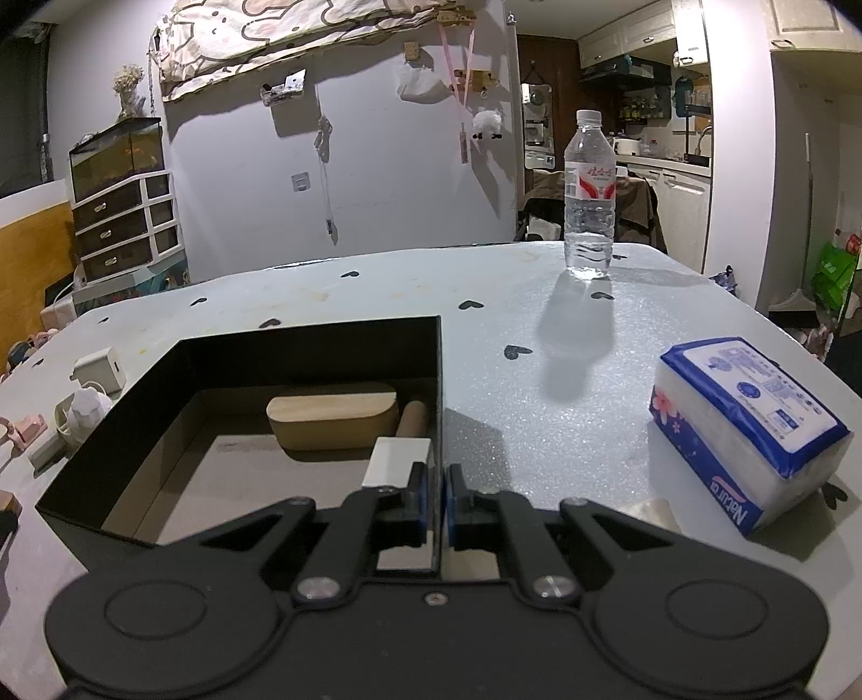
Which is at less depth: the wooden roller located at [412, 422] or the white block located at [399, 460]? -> white block
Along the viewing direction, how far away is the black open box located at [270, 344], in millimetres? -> 255
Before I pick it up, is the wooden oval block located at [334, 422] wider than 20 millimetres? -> yes
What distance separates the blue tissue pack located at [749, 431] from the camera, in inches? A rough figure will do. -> 6
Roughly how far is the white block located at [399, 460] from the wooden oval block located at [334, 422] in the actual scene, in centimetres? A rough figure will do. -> 5
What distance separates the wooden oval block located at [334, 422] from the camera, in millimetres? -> 233
